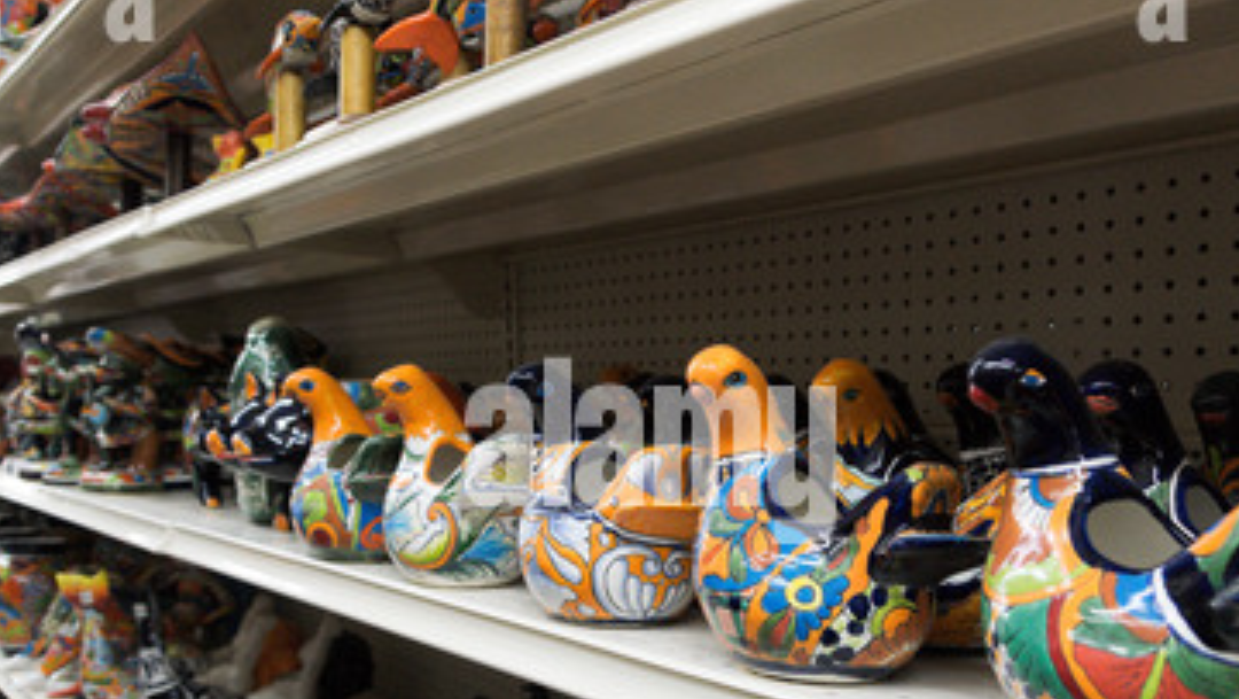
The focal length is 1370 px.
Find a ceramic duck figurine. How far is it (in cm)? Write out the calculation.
Pixel: (800, 559)
Edge pixels: (690, 363), (882, 676)
Size in the image = sqrt((882 - 690)^2 + (676 - 363)^2) = 367 px
True size ≈ 22.0 cm
Depth = focal length * true size / size in the image = 1370 * 22.0 / 367 = 82.1 cm
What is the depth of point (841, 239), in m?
1.204
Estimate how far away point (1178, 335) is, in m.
0.985
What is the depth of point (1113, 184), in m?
1.016
